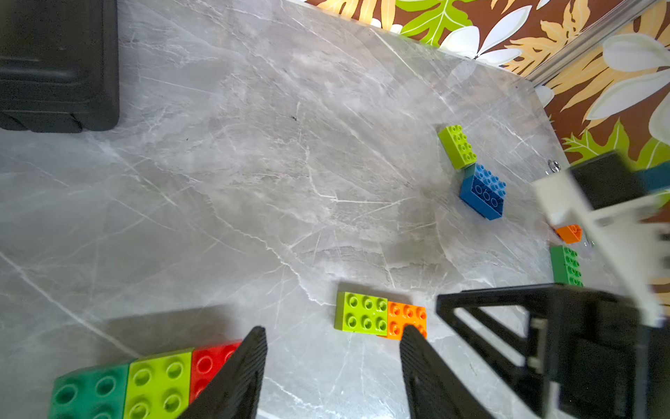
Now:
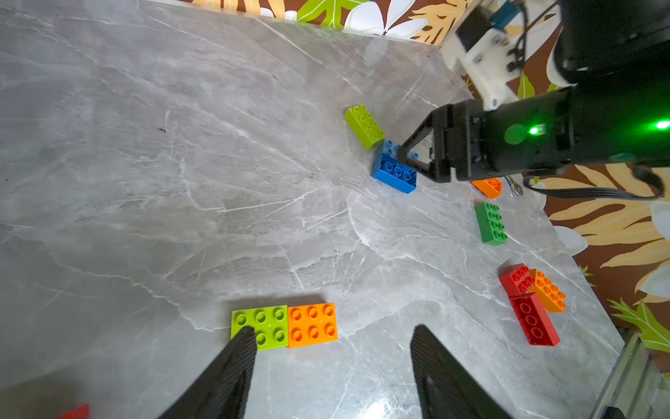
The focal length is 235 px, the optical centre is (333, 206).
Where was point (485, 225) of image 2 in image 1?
[561, 268]
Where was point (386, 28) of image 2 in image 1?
[479, 53]
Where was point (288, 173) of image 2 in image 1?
[388, 177]
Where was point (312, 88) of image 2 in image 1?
[412, 101]
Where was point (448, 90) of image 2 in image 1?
[531, 124]
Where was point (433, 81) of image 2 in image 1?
[519, 113]
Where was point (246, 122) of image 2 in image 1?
[358, 123]
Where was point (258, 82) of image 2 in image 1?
[368, 88]
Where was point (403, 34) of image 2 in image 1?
[493, 61]
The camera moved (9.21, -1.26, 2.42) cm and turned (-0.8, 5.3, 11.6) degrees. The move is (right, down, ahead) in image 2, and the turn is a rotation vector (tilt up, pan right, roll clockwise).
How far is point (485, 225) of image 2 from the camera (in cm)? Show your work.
Match in image 1: (561, 268)
Lens distortion: small
Without the rotation = (561, 268) rotated by (0.8, -5.3, -11.6) degrees = (528, 219)
Disparity in x = 528 − 485 = 43 px
Pixels from centre = 528 − 333 = 195 px
Depth = (focal length × move right − pixels from centre × move ahead) ÷ disparity = (235 × 9.21 − 195 × 2.42) ÷ 43 = (2164.35 − 471.9) ÷ 43 = 1692.45 ÷ 43 = 39.4 cm
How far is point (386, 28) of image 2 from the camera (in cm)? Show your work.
Match in image 1: (479, 53)
Lens distortion: small, but non-square pixels can throw off triangulation
Depth ≈ 54.7 cm
